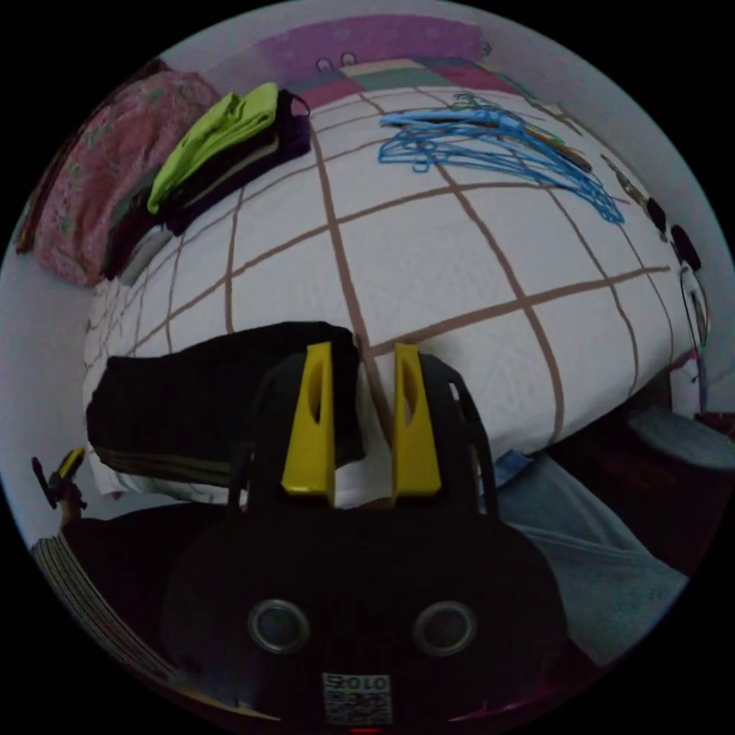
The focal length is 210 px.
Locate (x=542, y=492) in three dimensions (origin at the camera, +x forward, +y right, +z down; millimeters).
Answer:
(172, 199, 133)

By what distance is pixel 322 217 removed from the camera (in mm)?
267

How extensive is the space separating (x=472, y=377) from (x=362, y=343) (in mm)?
123

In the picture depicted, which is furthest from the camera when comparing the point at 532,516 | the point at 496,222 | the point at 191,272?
the point at 191,272

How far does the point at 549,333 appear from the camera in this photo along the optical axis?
192mm

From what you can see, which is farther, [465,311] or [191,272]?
[191,272]

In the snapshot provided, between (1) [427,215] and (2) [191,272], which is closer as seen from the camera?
(1) [427,215]

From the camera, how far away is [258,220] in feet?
0.971

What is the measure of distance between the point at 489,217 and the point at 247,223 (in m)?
0.406

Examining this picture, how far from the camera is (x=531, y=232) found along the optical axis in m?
0.206

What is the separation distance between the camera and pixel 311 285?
25.6 cm

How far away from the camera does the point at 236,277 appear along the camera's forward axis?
0.947 feet

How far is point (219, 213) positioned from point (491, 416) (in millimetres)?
640

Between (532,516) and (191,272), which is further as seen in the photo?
(191,272)

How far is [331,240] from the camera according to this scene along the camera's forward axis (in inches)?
10.19

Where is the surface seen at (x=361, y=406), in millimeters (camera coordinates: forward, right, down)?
(227, -7, 33)

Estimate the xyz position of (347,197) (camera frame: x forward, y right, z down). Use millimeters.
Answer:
(263, -33, -276)

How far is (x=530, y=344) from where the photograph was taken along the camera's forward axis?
0.195 m

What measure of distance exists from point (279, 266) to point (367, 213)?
147mm

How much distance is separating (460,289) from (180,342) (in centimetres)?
46.9

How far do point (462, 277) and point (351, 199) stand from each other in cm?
21.0

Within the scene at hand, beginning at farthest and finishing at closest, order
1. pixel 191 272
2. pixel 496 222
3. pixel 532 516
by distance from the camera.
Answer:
pixel 191 272 > pixel 496 222 > pixel 532 516

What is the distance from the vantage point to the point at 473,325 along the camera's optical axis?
0.687 feet
